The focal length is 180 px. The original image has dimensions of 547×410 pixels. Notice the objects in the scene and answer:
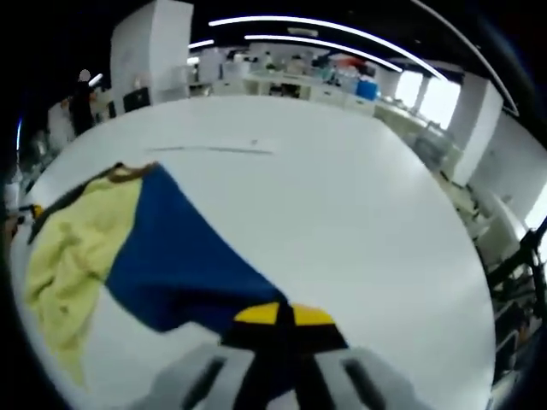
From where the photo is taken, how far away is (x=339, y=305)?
145mm

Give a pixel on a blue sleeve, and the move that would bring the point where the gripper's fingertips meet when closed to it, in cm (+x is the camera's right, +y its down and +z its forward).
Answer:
(175,252), offset (-11.7, -2.5, 3.0)

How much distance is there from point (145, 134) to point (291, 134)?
43.1 cm

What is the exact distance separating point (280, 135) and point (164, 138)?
0.289 meters

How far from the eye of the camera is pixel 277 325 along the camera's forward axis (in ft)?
0.277

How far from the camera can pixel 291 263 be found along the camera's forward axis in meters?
0.170

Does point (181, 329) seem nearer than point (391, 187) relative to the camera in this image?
Yes

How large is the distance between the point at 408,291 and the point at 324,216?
0.139 metres

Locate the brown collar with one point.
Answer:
(128, 171)

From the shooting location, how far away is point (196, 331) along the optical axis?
116 millimetres

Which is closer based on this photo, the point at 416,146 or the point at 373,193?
the point at 373,193

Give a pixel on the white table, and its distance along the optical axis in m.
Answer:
[342, 196], 0.245 m

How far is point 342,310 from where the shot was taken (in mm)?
142

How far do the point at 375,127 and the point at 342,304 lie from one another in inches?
27.08

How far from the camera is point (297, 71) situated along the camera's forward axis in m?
3.832

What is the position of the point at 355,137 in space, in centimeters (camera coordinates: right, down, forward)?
(20.3, -23.0, 42.4)

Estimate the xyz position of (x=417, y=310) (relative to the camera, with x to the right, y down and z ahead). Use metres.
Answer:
(0.151, 0.098, 0.138)

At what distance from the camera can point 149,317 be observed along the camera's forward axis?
0.365 ft

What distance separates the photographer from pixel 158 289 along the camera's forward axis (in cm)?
12.5

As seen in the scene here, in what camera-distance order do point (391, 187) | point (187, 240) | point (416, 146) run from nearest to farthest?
point (187, 240)
point (391, 187)
point (416, 146)
